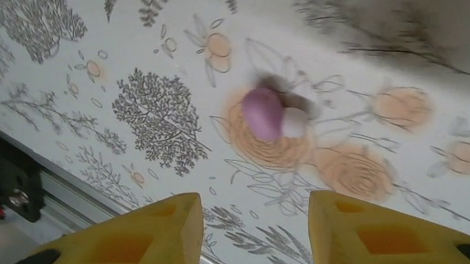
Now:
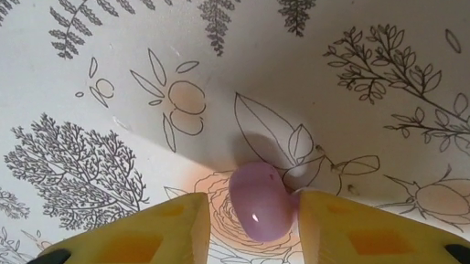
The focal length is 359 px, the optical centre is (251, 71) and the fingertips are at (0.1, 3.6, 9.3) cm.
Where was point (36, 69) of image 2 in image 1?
[131, 37]
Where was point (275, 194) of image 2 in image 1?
[279, 114]
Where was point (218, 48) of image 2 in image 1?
[234, 8]
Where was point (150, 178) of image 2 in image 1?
[201, 110]
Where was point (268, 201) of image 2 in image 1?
[275, 121]
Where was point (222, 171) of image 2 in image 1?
[245, 98]
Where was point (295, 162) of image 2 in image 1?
[288, 86]
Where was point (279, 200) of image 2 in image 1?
[282, 119]
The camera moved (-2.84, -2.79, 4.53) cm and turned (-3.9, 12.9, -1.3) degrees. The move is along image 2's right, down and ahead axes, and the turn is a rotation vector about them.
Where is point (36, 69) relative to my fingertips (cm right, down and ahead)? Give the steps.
In image 1: (131, 37)
Lens distortion: small
With the camera's turn undone = (131, 37) rotated by (3.9, -12.9, 1.3) degrees = (31, 3)
Disparity in y = 3 - 69 = -66 px
Pixels from centre = 3 - 71 = -68 px
Depth = (focal length * move down - pixels from centre * move ahead) / disparity = (359 * (-2.79) - (-68) * 4.53) / (-66) = (-1001.61 - (-308.04)) / (-66) = -693.57 / (-66) = 10.5 cm
Right of the camera = (x - centre x) * depth / focal length = (36 - 251) * 10.5 / 359 = -6.3 cm
Down from the camera = (y - centre y) * depth / focal length = (69 - 71) * 10.5 / 359 = -0.1 cm
From the fingertips = (right, down, depth) - fingertips = (-6.3, -0.1, 10.5) - (0.1, 3.6, 9.3) = (-6.4, -3.7, 1.2) cm
Would the fingertips close on that exact spot? no
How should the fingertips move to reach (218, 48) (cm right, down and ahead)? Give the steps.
In image 1: (234, 8)
Lens distortion: small
With the camera's turn undone = (234, 8) rotated by (3.9, -12.9, 1.3) degrees = (152, -22)
Disparity in y = -22 - 48 = -70 px
Pixels from centre = -22 - 71 = -93 px
Depth = (focal length * move down - pixels from centre * move ahead) / disparity = (359 * (-2.79) - (-93) * 4.53) / (-70) = (-1001.61 - (-421.29)) / (-70) = -580.32 / (-70) = 8.3 cm
Right of the camera = (x - centre x) * depth / focal length = (218 - 251) * 8.3 / 359 = -0.8 cm
Down from the camera = (y - centre y) * depth / focal length = (48 - 71) * 8.3 / 359 = -0.5 cm
From the fingertips = (right, down, depth) - fingertips = (-0.8, -0.5, 8.3) - (0.1, 3.6, 9.3) = (-0.9, -4.1, -1.0) cm
Would the fingertips close on that exact spot? no
